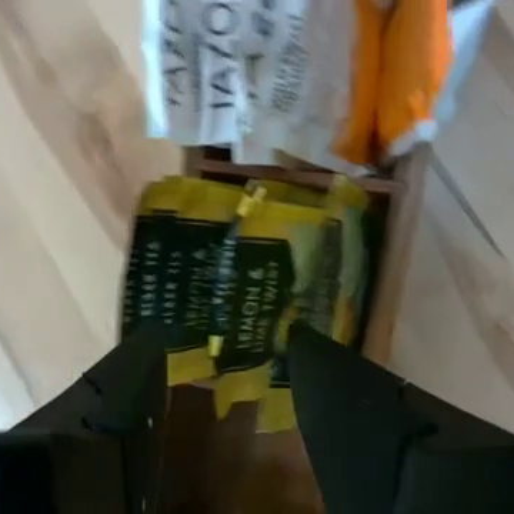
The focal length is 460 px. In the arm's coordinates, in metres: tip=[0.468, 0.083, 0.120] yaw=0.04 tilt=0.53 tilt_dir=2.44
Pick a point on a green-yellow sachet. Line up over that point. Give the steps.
Green-yellow sachet: pixel (244, 291)
Where the gripper would land: (258, 329)
Offset right in the picture ~ -0.004 m
Offset up in the picture ~ 0.010 m
Picture right, in the arm's axes = (cos(yaw), sin(yaw)) = (cos(0.04), sin(0.04)) = (0.999, 0.040)
Picture up, in the arm's axes = (-sin(yaw), cos(yaw)) = (-0.040, 0.999)
Move = offset right * picture right + offset up * picture up = -0.004 * (0.999, 0.040) + 0.010 * (-0.040, 0.999) = (-0.004, 0.010) m
New position = tip + move = (0.468, 0.083) + (-0.004, 0.010) = (0.464, 0.093) m
Distance to move = sqrt((-0.004)**2 + 0.010**2) = 0.011 m
Lined up before moving (within 0.02 m)? 0.011 < 0.02, so yes
